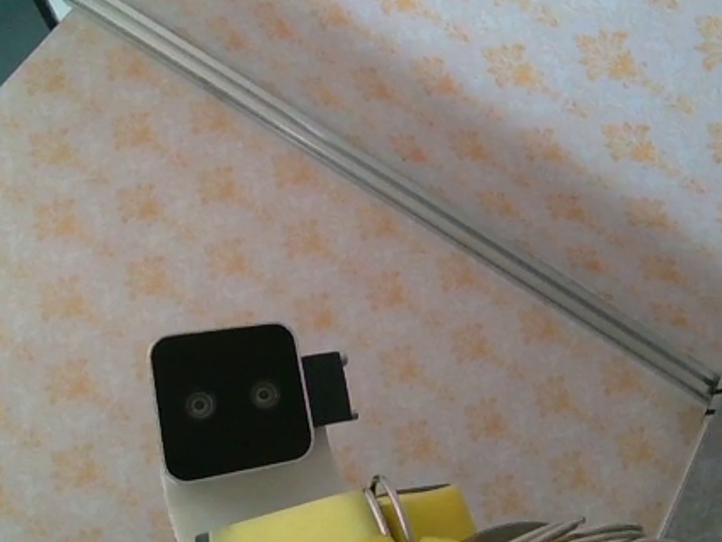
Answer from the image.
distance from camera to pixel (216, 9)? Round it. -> approx. 77cm
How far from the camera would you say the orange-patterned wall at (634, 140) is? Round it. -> approx. 56cm
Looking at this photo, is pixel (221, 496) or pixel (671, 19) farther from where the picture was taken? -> pixel (671, 19)
